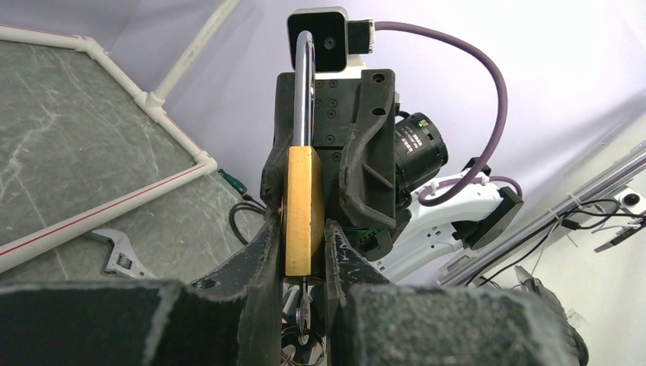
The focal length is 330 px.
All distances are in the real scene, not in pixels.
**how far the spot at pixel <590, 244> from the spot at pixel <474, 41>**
681 millimetres

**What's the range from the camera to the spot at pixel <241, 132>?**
815 millimetres

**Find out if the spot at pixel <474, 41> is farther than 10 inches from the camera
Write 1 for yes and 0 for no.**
1

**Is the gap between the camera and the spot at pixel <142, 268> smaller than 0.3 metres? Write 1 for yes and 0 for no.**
0

